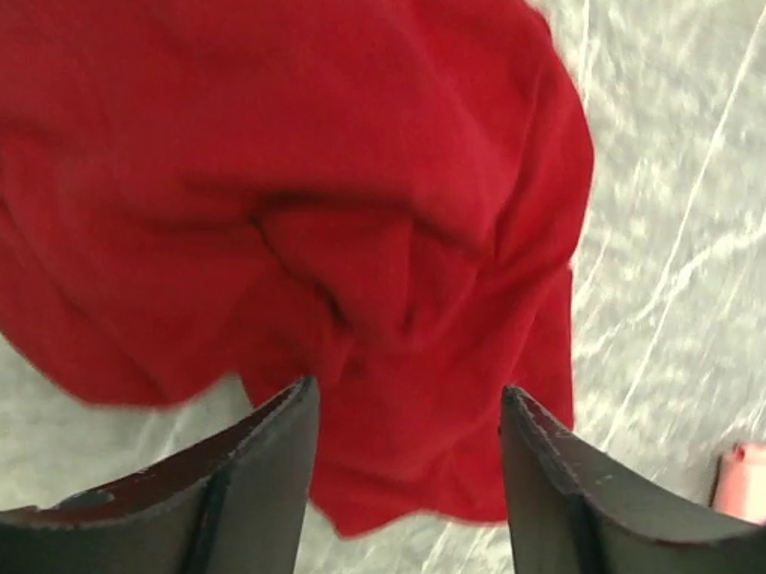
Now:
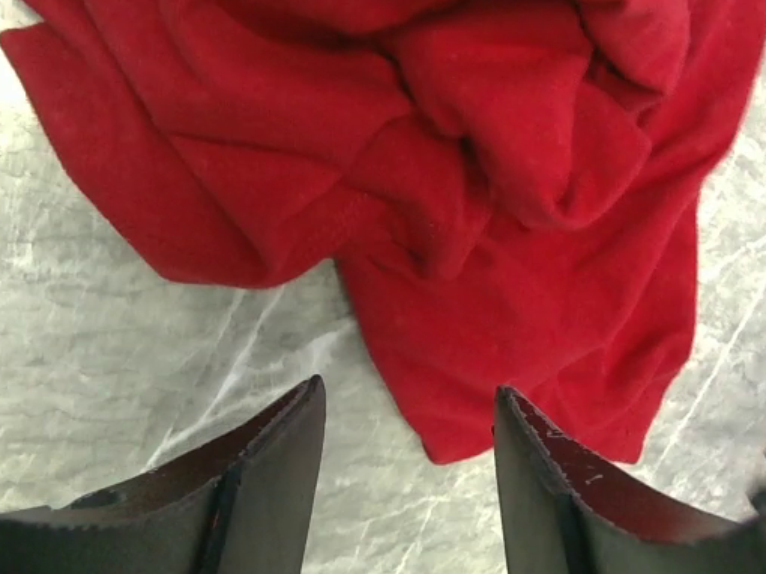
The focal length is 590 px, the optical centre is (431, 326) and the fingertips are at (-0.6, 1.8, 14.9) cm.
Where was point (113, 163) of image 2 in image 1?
[39, 327]
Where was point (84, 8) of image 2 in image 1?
[12, 219]
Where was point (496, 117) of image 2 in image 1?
[341, 272]
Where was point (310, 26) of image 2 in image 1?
[190, 218]
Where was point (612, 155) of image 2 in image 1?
[442, 287]
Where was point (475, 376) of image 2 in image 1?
[364, 462]
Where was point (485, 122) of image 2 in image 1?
[333, 276]
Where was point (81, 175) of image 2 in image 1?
[14, 334]
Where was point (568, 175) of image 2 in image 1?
[406, 305]
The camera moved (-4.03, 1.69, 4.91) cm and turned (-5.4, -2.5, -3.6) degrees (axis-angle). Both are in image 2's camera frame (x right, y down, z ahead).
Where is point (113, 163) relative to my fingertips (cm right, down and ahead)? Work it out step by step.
Match in image 1: (39, 327)
Lens distortion: small
With the camera's turn undone = (39, 327) rotated by (5.4, 2.5, 3.6) degrees = (75, 249)
Disparity in y = 249 - 163 = 86 px
Pixels from centre = 249 - 326 = -77 px
Depth = (focal length × move down - pixels from centre × move ahead) / disparity = (590 × 1.69 - (-77) × 4.91) / 86 = (997.1 - (-378.07)) / 86 = 1375.17 / 86 = 16.0 cm
Right of the camera = (x - centre x) × depth / focal length = (113 - 431) × 16.0 / 590 = -8.6 cm
Down from the camera = (y - centre y) × depth / focal length = (163 - 326) × 16.0 / 590 = -4.4 cm
From the fingertips = (right, down, depth) - fingertips = (-8.6, -4.4, 16.0) - (-0.6, 1.8, 14.9) = (-8.0, -6.2, 1.1) cm
Would the fingertips close on that exact spot? no
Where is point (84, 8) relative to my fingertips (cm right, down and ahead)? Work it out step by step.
Match in image 1: (12, 219)
Lens distortion: small
With the camera's turn undone = (12, 219) rotated by (5.4, 2.5, 3.6) degrees = (49, 139)
Disparity in y = 139 - 8 = 131 px
Pixels from centre = 139 - 326 = -187 px
Depth = (focal length × move down - pixels from centre × move ahead) / disparity = (590 × 1.69 - (-187) × 4.91) / 131 = (997.1 - (-918.17)) / 131 = 1915.27 / 131 = 14.6 cm
Right of the camera ≈ -8.7 cm
Down from the camera ≈ -8.0 cm
From the fingertips = (right, down, depth) - fingertips = (-8.7, -8.0, 14.6) - (-0.6, 1.8, 14.9) = (-8.1, -9.8, -0.3) cm
Would the fingertips close on that exact spot? no
